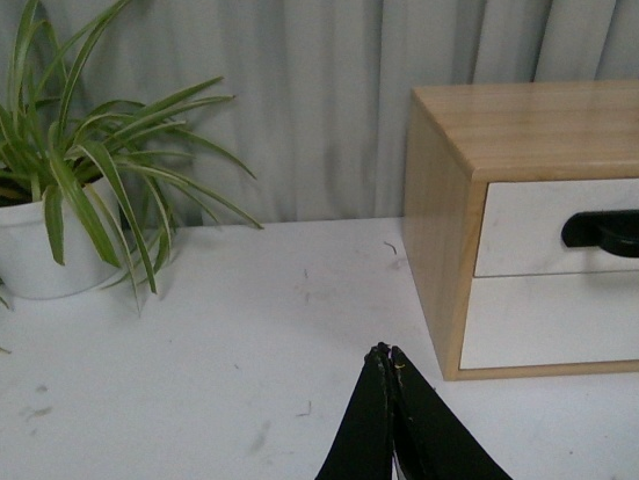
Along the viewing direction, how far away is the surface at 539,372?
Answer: Around 41.6 centimeters.
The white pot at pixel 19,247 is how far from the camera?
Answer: Around 50.8 centimeters.
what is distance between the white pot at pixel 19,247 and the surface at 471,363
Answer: Around 48.4 centimeters.
